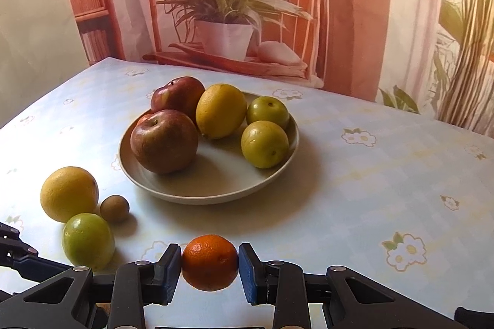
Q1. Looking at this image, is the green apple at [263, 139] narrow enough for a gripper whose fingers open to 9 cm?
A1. Yes

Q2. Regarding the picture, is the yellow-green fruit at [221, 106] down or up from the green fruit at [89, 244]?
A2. up

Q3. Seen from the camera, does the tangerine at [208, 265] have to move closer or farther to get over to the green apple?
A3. farther

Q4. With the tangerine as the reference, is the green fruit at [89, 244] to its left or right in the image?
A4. left

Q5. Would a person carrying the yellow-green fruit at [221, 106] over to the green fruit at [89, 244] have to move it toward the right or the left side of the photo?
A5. left

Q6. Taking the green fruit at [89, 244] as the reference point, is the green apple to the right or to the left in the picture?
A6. right

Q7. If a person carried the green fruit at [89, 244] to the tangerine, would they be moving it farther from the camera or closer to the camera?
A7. closer

